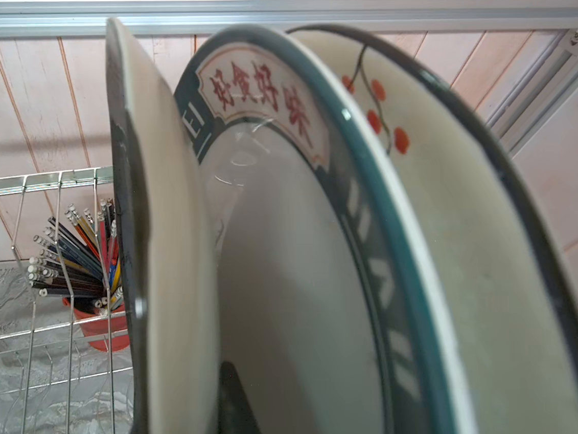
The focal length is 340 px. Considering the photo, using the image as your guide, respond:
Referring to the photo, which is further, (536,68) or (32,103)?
(536,68)

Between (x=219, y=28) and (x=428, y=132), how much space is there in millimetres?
290

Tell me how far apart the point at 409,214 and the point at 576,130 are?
21.44 inches

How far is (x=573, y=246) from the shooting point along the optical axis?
20.90 inches

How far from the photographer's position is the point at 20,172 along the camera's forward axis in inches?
14.78

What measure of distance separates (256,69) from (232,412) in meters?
0.076

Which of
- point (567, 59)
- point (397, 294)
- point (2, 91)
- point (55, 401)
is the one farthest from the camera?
point (567, 59)

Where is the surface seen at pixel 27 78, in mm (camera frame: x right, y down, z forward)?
(-278, -140, 300)

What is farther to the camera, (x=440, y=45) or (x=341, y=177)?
(x=440, y=45)

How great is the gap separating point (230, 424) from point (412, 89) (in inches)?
2.78

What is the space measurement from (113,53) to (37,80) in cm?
34.0

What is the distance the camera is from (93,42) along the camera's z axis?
0.302 m

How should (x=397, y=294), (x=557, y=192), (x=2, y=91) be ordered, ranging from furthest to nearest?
(x=557, y=192)
(x=2, y=91)
(x=397, y=294)

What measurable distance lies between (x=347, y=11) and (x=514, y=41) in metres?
0.233

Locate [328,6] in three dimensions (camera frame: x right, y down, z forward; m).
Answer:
(0.034, -0.183, 0.328)

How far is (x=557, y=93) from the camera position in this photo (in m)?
0.500

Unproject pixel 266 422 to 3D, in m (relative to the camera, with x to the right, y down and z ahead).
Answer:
(-0.010, 0.066, 0.126)

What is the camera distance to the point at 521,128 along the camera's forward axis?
53.5 centimetres

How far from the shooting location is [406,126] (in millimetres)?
69

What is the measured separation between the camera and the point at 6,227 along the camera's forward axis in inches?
16.85

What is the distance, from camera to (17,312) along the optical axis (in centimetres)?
42.3

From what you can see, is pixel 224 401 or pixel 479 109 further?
pixel 479 109

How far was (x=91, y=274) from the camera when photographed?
1.190ft
